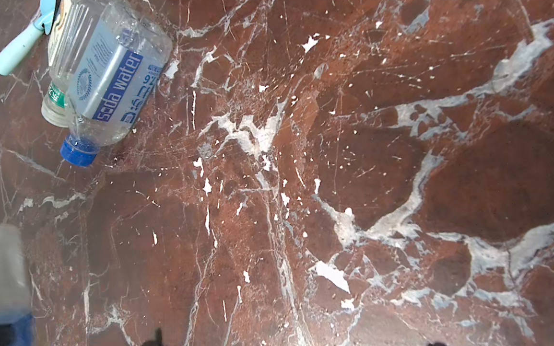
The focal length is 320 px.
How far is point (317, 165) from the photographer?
230 mm

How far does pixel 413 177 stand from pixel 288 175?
89mm

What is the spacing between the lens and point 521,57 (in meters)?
0.167

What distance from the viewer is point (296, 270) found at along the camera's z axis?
0.233 metres

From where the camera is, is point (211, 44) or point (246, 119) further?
point (211, 44)

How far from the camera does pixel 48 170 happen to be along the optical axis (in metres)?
0.466

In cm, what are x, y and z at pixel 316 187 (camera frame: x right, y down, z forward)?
(2.9, 1.0, 23.0)

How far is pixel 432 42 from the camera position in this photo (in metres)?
0.193

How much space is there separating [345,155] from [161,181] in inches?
7.61

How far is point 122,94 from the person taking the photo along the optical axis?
0.319m

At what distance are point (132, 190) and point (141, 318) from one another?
12.2 centimetres

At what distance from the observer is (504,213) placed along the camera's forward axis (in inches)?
6.55

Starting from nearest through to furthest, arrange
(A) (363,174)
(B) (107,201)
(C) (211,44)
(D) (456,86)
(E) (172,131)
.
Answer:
1. (D) (456,86)
2. (A) (363,174)
3. (C) (211,44)
4. (E) (172,131)
5. (B) (107,201)

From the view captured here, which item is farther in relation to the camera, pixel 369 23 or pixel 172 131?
pixel 172 131

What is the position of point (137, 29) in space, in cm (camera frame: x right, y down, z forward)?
(-12.3, -11.9, 29.3)

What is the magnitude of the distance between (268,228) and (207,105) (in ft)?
0.402

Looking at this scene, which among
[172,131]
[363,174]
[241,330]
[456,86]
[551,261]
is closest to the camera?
[551,261]

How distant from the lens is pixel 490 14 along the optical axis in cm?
17.7

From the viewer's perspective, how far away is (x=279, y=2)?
0.856ft

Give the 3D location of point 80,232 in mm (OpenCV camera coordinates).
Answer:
(-237, 67, 403)

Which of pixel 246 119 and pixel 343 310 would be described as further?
pixel 246 119

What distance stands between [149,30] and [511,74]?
0.941 feet

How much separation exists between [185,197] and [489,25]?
0.854 ft
